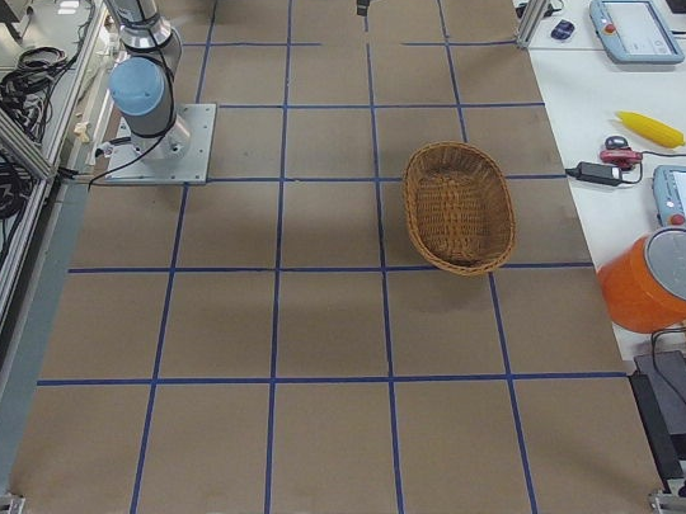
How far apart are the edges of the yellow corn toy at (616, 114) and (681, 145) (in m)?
0.184
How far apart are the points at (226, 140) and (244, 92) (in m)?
0.171
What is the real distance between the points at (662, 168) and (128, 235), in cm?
138.4
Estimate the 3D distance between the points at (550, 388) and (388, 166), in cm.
61.1
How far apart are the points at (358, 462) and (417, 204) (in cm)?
56.5
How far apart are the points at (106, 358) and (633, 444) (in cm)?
105.4
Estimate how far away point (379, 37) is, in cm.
143.9
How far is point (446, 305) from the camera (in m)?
1.023
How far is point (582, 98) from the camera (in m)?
1.409
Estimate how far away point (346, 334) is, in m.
0.993
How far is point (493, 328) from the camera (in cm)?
99.6
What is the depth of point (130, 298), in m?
1.034
